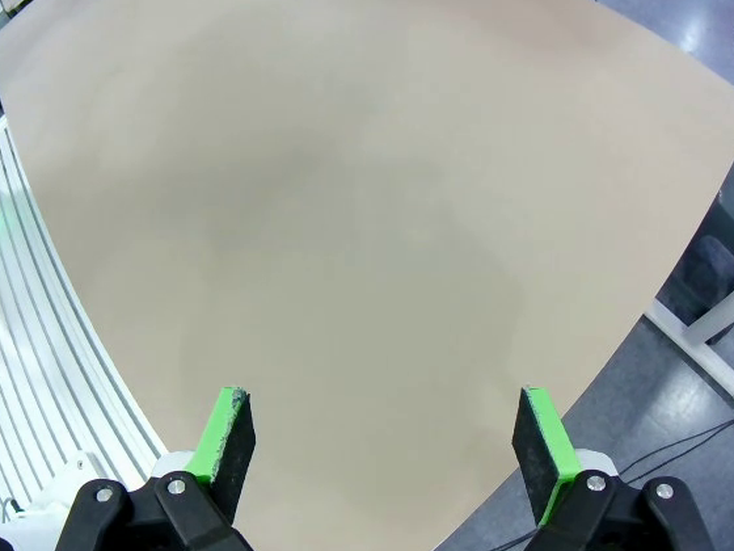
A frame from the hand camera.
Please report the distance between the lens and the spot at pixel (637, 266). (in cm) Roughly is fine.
Maybe 30 cm.
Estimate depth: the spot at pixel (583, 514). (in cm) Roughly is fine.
Roughly 8 cm from the viewpoint.
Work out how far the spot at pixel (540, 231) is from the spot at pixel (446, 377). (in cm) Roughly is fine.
Around 13 cm, point to point.
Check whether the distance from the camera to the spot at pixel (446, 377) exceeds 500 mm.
no
